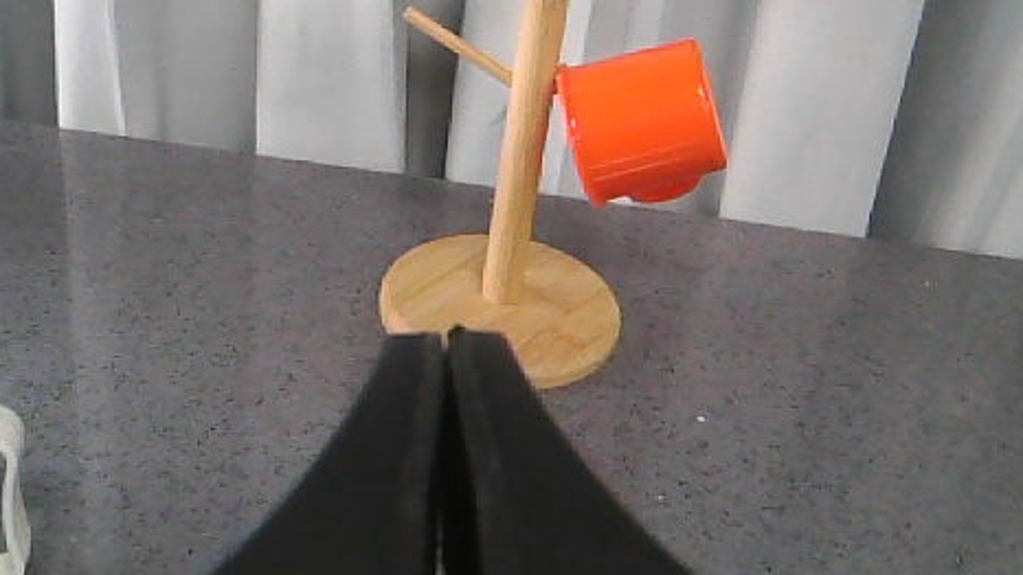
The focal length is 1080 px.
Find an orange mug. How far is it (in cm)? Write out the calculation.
Pixel: (639, 110)
Edge pixels: (625, 55), (661, 200)
Size in pixels = sqrt((661 - 625)**2 + (200 - 55)**2) = 149 px
Real size ~ 7.3 cm
Distance = focal length * real size / size in pixels = 1080 * 7.3 / 149 = 52.9 cm
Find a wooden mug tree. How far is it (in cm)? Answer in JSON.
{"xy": [499, 279], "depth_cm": 57.4}
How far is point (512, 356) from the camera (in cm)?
10.3
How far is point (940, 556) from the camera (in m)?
0.464
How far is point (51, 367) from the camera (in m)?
0.516
